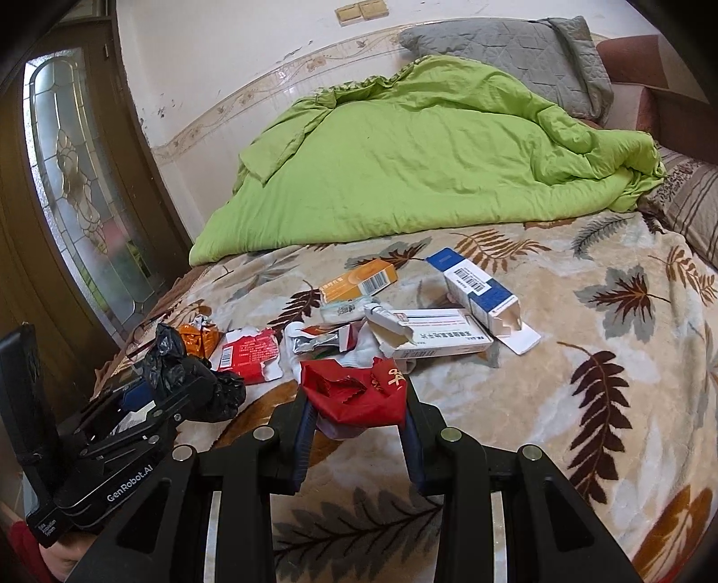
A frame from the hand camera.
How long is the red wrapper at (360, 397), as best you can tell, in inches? Approximately 1.5 in
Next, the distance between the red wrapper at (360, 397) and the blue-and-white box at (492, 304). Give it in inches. Approximately 6.9 in
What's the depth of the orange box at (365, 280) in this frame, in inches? Approximately 14.1 in
